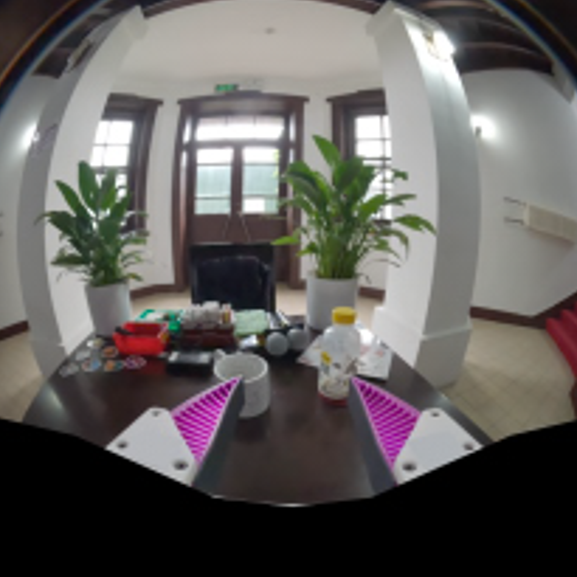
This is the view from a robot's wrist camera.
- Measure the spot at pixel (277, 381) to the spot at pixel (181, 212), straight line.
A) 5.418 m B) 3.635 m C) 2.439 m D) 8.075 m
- B
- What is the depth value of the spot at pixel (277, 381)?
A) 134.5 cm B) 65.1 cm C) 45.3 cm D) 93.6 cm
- C
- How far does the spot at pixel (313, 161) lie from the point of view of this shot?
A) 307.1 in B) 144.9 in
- B
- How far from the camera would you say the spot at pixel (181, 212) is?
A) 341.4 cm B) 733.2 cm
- A
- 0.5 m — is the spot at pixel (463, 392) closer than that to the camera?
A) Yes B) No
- B
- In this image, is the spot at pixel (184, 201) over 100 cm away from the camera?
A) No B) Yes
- B
